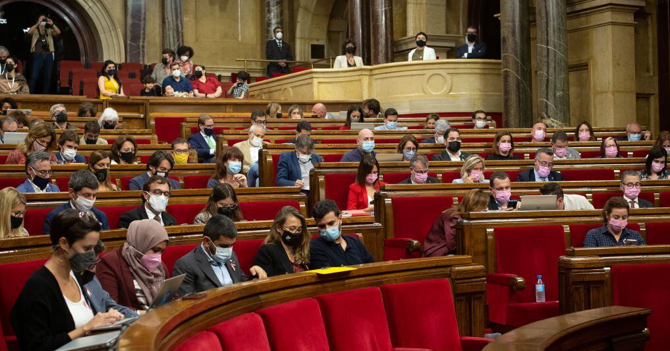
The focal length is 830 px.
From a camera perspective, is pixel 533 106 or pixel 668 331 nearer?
pixel 668 331

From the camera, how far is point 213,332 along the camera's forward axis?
2.40m

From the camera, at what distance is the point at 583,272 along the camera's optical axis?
151 inches

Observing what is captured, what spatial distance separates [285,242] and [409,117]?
7732 millimetres

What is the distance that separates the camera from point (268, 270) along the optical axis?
13.1ft

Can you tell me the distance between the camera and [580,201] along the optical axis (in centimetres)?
597

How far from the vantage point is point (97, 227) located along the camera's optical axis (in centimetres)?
300

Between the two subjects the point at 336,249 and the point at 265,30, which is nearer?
the point at 336,249

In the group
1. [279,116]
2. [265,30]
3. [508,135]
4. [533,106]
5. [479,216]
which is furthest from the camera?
[265,30]

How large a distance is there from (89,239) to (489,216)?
2462 mm

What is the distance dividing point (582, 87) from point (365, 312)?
9290 mm

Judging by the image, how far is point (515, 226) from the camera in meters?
4.72

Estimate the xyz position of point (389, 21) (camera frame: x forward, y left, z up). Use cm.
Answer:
(1334, -87, 247)

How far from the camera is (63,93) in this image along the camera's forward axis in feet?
44.0

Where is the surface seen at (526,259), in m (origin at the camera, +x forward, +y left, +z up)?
(4.66, -1.08, -0.47)

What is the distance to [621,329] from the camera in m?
3.17

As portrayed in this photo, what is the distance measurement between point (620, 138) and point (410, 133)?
2.51m

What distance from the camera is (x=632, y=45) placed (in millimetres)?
11355

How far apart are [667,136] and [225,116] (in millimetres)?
5071

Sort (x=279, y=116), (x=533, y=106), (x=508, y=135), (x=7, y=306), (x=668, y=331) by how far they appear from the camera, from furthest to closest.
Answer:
(x=533, y=106)
(x=279, y=116)
(x=508, y=135)
(x=668, y=331)
(x=7, y=306)

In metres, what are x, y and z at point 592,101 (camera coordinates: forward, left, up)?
(11.38, -3.53, 1.01)

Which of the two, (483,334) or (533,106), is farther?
(533,106)

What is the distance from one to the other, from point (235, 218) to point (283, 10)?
14227 mm
